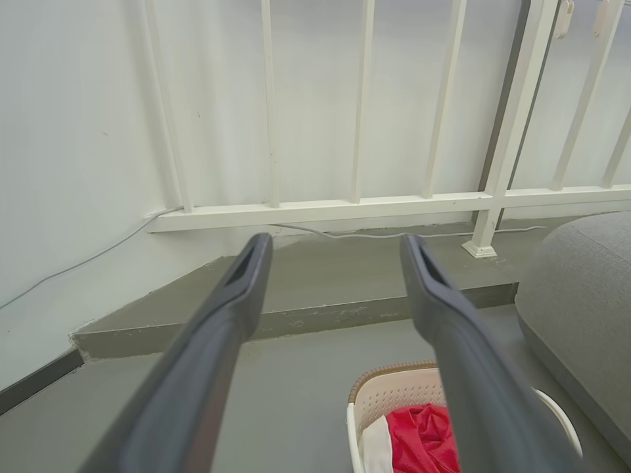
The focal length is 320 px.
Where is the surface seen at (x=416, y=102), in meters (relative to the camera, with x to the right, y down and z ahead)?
(0.304, -0.408, 0.946)

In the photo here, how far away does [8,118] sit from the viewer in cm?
46.0

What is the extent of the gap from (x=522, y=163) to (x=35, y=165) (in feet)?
4.16

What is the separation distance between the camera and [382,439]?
0.48 m

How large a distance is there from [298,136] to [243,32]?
0.974 feet

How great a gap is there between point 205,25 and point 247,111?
0.708 ft

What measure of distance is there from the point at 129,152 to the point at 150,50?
194 millimetres

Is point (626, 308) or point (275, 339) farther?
point (275, 339)

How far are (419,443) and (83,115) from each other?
2.448ft

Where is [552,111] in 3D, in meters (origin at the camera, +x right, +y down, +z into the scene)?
(0.755, -0.400, 0.969)

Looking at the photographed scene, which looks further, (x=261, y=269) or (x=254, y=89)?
(x=254, y=89)

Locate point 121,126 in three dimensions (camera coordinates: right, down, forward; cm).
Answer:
(-36.4, -20.7, 59.6)

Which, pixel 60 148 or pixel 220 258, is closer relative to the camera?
pixel 60 148

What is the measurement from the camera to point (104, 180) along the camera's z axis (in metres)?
0.60

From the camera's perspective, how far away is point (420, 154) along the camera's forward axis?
1026mm

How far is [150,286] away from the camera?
0.77m

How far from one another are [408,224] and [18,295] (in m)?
0.99

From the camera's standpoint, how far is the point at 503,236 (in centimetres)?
101.1

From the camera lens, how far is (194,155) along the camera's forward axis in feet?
2.44

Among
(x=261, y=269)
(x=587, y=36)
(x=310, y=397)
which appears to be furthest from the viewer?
(x=587, y=36)

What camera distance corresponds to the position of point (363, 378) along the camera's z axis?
1.616 ft

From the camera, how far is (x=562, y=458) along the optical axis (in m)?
0.05

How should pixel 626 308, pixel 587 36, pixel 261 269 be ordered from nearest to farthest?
1. pixel 261 269
2. pixel 626 308
3. pixel 587 36
